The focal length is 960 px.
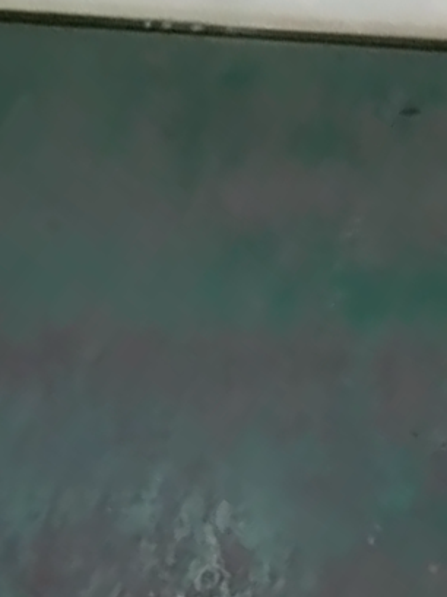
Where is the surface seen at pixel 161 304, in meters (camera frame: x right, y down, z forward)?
(-0.047, 0.005, 0.736)

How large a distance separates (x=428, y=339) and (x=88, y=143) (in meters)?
0.398

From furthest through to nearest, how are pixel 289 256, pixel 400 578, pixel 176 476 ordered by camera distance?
1. pixel 289 256
2. pixel 176 476
3. pixel 400 578

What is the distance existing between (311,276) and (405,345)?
0.352 feet

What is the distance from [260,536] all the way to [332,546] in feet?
0.141

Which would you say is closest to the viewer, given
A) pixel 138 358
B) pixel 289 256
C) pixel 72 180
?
pixel 138 358

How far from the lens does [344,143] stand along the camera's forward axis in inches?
36.68

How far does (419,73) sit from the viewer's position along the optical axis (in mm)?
1039

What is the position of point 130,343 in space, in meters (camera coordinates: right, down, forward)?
(-0.067, 0.033, 0.701)

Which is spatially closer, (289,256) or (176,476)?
(176,476)

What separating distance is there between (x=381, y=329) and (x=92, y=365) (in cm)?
21.4

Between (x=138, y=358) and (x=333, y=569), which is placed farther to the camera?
(x=138, y=358)

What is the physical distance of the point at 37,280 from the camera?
0.755 meters

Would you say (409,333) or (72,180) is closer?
(409,333)

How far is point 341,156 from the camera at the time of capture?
913 millimetres

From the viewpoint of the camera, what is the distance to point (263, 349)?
27.38 inches

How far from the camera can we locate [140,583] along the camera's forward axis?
1.771ft

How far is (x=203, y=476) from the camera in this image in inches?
23.74

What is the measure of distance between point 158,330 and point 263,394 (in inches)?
4.02

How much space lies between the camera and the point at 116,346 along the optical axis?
2.287 feet

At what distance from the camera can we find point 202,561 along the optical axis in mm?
550

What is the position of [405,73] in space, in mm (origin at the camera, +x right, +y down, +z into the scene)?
(196, -242, 1041)

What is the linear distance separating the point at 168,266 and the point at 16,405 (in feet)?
0.596
